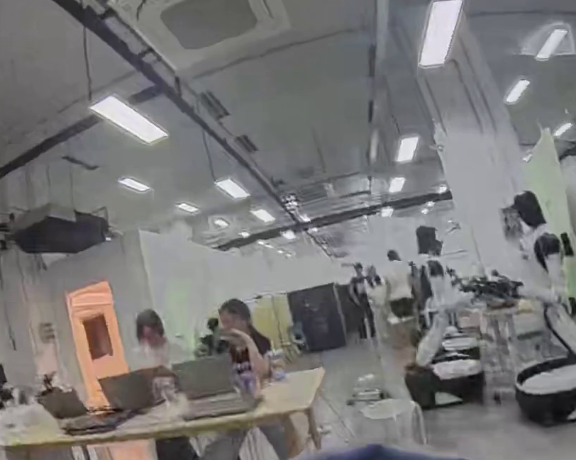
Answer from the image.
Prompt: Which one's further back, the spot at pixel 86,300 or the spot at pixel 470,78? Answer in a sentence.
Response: In this photo, of the spot at pixel 86,300 and the spot at pixel 470,78, the more distant one is the spot at pixel 86,300.

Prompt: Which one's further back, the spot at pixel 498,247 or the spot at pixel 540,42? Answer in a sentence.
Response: In this photo, of the spot at pixel 498,247 and the spot at pixel 540,42, the more distant one is the spot at pixel 540,42.

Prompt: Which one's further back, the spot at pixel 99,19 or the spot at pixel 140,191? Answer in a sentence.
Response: In this photo, of the spot at pixel 99,19 and the spot at pixel 140,191, the more distant one is the spot at pixel 140,191.

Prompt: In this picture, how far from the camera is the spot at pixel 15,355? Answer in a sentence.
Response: Measured from the camera, the spot at pixel 15,355 is 6.2 m away.

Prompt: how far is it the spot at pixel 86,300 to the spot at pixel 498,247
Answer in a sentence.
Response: Between the spot at pixel 86,300 and the spot at pixel 498,247, the distance is 7.0 m.

